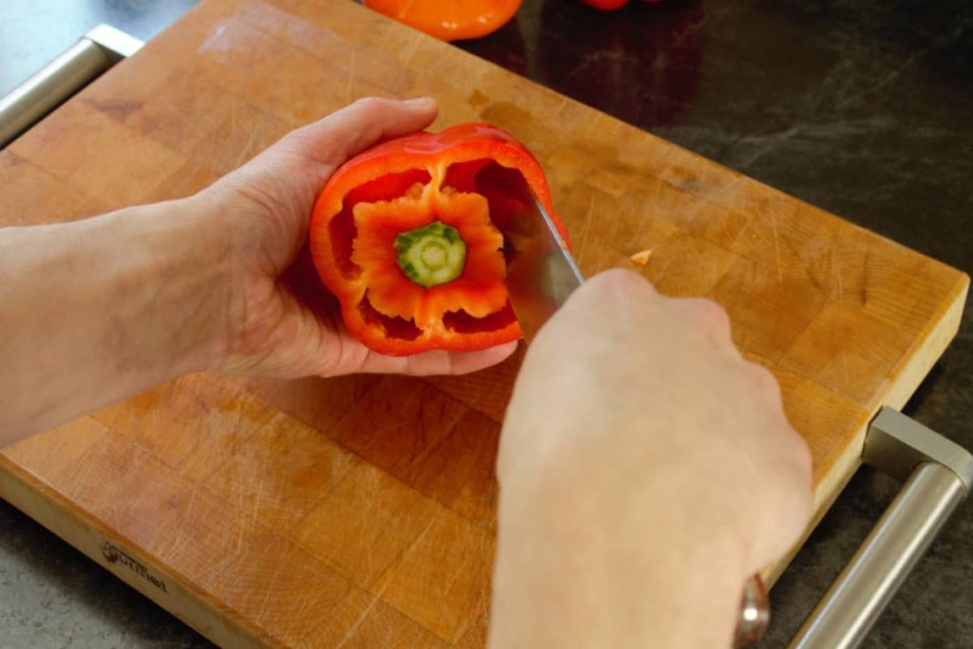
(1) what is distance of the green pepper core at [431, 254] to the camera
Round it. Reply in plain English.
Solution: In camera coordinates, the green pepper core at [431, 254] has a depth of 0.69 meters.
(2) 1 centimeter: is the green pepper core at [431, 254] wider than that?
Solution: yes
